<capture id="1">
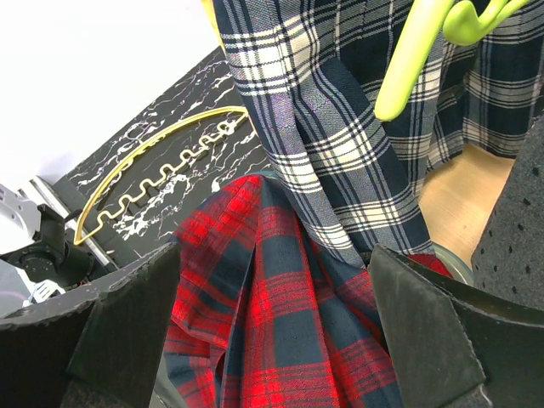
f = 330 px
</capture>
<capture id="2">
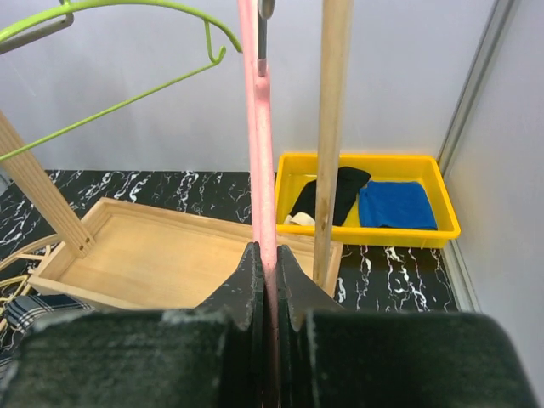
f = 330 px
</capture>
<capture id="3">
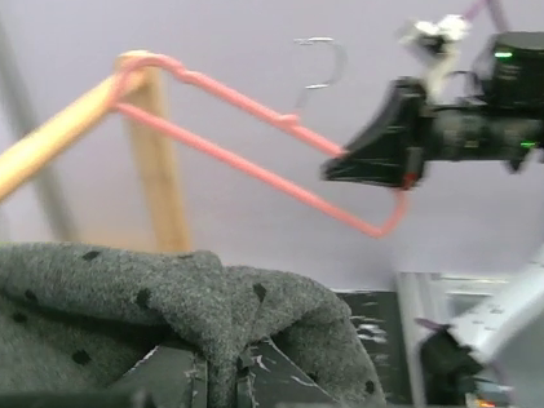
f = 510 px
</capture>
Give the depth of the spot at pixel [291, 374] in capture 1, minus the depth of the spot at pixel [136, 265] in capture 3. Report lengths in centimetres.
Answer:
15 cm
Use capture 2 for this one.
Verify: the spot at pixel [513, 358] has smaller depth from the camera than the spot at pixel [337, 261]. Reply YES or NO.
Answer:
YES
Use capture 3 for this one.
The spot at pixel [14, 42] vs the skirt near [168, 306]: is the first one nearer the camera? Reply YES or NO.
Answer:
NO
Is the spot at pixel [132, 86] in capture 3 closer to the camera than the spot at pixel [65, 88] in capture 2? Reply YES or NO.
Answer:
YES
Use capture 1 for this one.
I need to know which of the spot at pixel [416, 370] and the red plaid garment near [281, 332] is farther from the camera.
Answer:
the red plaid garment near [281, 332]
